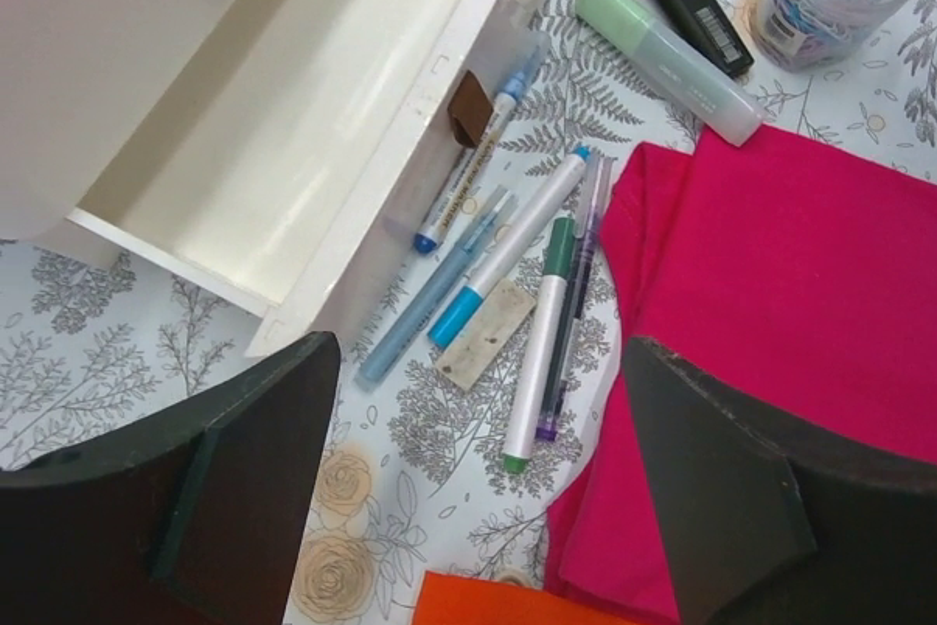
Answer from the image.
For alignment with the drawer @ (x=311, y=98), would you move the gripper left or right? left
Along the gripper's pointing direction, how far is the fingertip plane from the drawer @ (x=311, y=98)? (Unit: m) 0.197
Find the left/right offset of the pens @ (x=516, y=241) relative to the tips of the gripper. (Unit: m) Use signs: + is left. -0.016
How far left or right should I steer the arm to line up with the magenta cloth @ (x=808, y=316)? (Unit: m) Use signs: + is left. -0.151
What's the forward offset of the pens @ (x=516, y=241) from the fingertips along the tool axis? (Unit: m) 0.123
